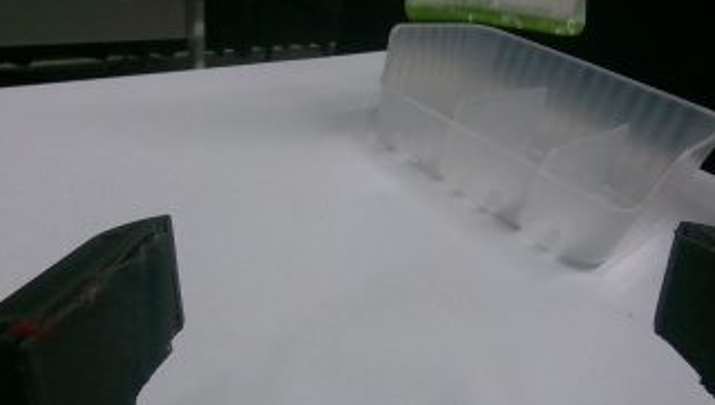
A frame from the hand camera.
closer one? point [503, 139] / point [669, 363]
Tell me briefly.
It looks like point [669, 363] is nearer.
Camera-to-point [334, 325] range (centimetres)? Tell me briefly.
I'd say 23.7 cm.
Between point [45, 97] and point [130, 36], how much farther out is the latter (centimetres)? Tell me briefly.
About 127.0 cm.
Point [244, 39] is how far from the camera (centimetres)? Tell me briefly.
I'd say 241.0 cm.
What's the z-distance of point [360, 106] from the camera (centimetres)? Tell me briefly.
Maybe 48.0 cm.
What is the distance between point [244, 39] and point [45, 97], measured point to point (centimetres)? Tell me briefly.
They're about 216.9 cm apart.
